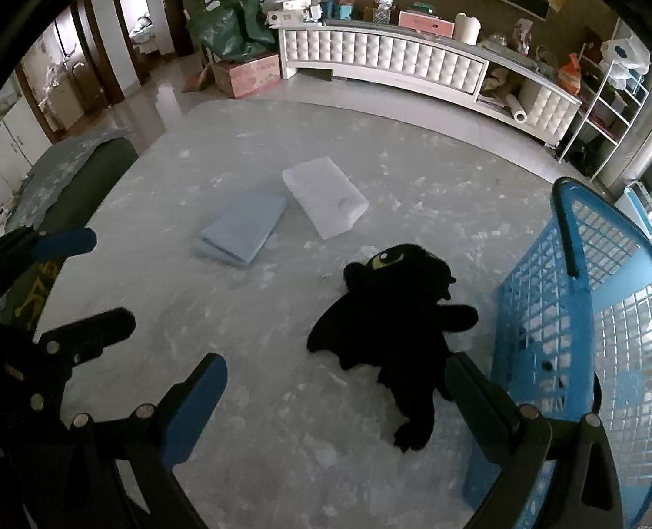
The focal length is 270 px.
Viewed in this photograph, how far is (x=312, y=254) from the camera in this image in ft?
0.833

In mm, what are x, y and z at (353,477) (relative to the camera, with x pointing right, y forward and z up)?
(20, 157, -165)

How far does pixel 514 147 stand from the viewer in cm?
106.4

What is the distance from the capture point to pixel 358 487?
0.153m

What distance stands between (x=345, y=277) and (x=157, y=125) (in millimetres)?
1804

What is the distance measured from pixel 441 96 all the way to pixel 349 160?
1.319 meters

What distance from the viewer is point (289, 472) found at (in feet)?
0.527

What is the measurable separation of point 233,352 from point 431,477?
0.199 metres

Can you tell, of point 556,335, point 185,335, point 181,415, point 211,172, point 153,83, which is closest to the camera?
point 181,415

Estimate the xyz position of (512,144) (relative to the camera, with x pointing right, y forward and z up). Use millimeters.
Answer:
(997, 1073, 669)

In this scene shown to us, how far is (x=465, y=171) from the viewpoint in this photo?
0.312 m

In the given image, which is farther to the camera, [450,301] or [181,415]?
[450,301]

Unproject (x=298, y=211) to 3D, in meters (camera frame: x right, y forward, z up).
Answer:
(-0.029, 0.280, 0.056)

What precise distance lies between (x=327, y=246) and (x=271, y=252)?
54 millimetres

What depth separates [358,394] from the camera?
191mm

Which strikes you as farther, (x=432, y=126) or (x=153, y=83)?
(x=153, y=83)

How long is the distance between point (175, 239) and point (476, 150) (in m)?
0.435

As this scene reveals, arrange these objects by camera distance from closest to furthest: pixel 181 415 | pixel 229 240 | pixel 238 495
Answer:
pixel 181 415, pixel 238 495, pixel 229 240

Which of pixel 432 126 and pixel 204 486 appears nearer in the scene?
pixel 204 486

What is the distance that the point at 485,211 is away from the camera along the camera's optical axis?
0.915 feet

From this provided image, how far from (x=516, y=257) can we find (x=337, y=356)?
227 millimetres

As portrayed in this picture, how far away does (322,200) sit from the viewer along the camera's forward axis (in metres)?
0.265

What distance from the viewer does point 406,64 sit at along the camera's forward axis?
1.083 m
